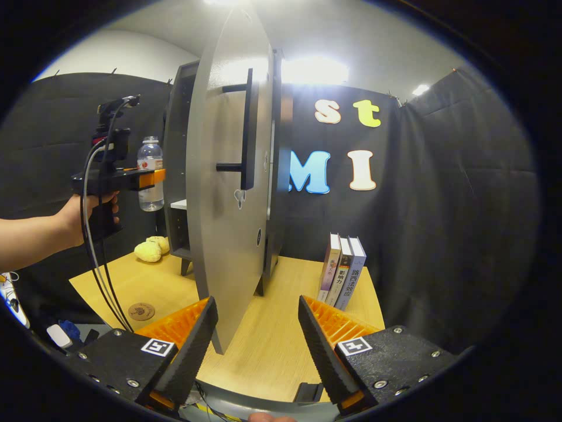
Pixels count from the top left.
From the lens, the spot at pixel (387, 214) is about 96.6 centimetres away.
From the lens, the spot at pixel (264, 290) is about 61.1 centimetres away.
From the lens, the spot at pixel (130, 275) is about 53.7 centimetres away.
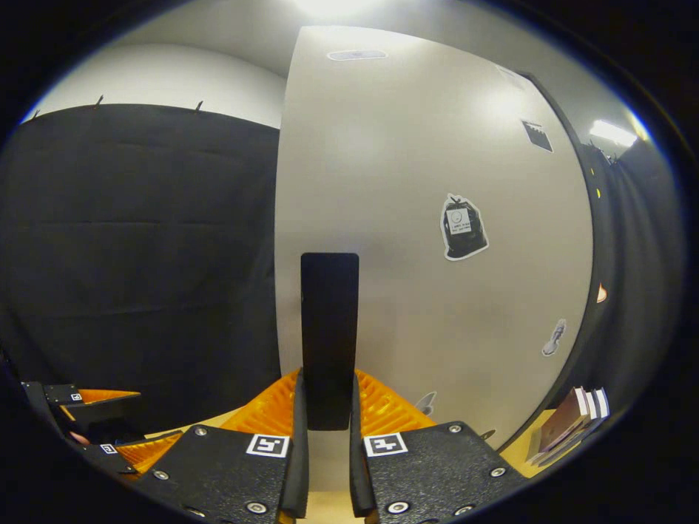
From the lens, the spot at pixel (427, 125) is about 16.3 centimetres away.
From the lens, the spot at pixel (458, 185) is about 16.1 centimetres away.
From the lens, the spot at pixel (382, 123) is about 16.9 centimetres away.
